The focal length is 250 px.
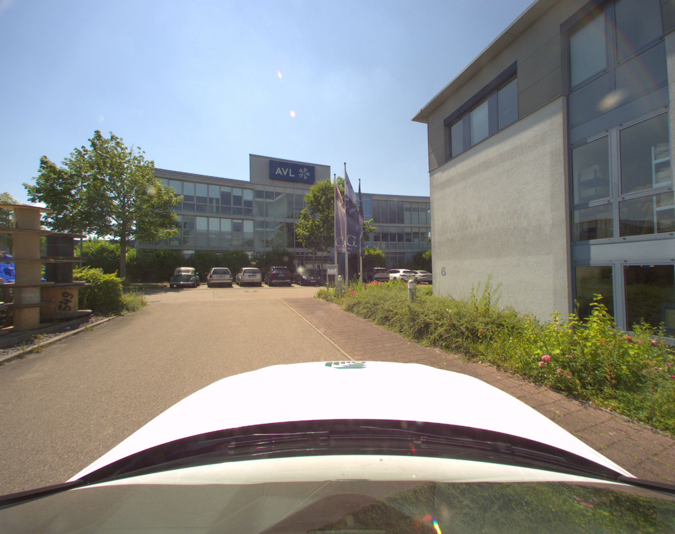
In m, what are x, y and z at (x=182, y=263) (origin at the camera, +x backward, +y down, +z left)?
(-23.07, -0.15, 14.57)

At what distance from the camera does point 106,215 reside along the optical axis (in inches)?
679

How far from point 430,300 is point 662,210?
5.31m

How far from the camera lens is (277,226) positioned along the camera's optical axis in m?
30.9

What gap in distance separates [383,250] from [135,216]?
26.9 m

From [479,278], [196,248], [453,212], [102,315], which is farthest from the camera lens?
[196,248]

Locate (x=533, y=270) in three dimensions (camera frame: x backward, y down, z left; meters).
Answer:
(-7.87, 0.14, -5.97)

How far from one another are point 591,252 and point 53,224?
25817mm

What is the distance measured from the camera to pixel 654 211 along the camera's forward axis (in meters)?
5.57

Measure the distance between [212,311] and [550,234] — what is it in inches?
433

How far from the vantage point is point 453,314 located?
5.38 meters

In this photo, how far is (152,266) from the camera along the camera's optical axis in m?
22.1

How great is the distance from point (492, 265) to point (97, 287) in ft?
44.7

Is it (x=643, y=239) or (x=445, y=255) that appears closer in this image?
(x=643, y=239)

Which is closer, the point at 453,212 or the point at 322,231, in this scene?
the point at 453,212

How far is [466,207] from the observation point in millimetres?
10345

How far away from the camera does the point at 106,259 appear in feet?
65.5

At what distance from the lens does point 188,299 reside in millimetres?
12230

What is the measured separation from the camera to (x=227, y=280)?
61.9 feet

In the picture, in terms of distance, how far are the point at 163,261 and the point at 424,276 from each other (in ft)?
78.7

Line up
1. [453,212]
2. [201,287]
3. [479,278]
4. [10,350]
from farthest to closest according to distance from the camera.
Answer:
[201,287]
[453,212]
[479,278]
[10,350]

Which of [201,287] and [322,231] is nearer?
[201,287]

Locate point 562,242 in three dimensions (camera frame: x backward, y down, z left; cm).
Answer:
(-710, -65, -620)
